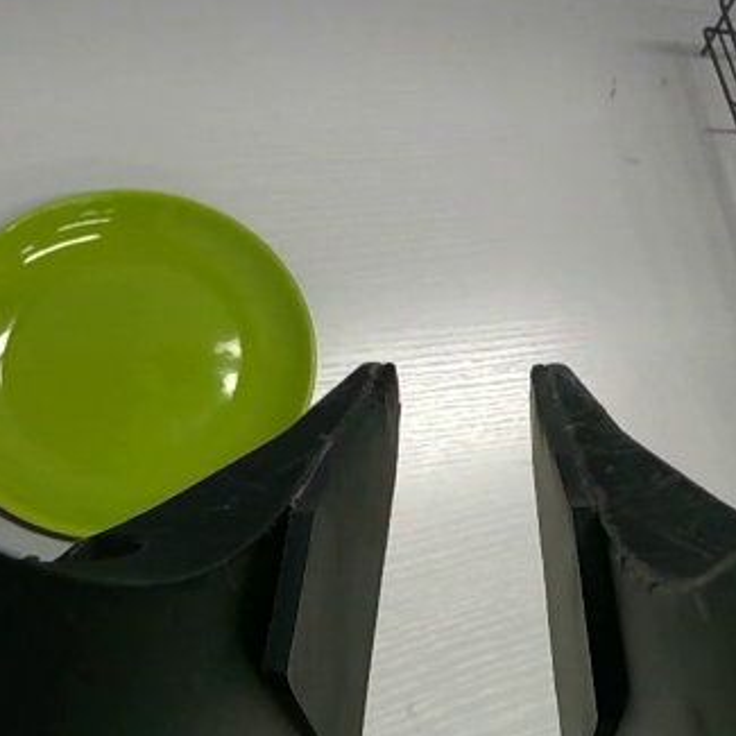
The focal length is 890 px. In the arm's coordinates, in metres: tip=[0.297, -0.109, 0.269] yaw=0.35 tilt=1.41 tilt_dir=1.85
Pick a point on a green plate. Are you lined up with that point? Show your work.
Green plate: at (118, 343)
Going straight down, the gripper lands at: (250, 609)
Error right in the image ≈ -0.069 m
Error up in the image ≈ 0.101 m
Image right, in the arm's axes = (cos(yaw), sin(yaw)) = (cos(0.35), sin(0.35)) = (0.939, 0.343)
Image up, in the arm's axes = (-sin(yaw), cos(yaw)) = (-0.343, 0.939)
Move = error right × image right + error up × image up = -0.069 × (0.939, 0.343) + 0.101 × (-0.343, 0.939) = (-0.099, 0.071) m
Target = tip + move = (0.297, -0.109) + (-0.099, 0.071) = (0.198, -0.038) m
Distance to move = √((-0.099)² + 0.071²) = 0.122 m
Lined up (within 0.02 m)? 0.122 ≥ 0.02, so no
